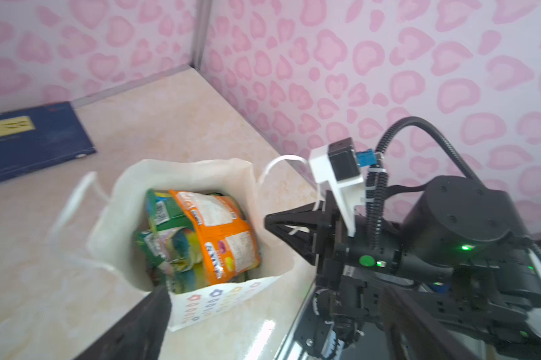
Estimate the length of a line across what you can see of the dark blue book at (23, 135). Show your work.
Real size ≈ 13.3 cm
Endpoints: (16, 111), (34, 171)
Size in pixels = sqrt((34 - 16)^2 + (171 - 111)^2) = 63 px
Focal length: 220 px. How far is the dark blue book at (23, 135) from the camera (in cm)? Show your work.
Depth = focal length * real size / size in pixels = 220 * 13.3 / 63 = 46.4 cm
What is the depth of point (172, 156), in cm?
58.1
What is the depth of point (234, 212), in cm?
34.7
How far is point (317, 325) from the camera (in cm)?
51.8
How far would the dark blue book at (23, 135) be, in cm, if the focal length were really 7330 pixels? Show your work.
Depth = focal length * real size / size in pixels = 7330 * 13.3 / 63 = 1547.4 cm
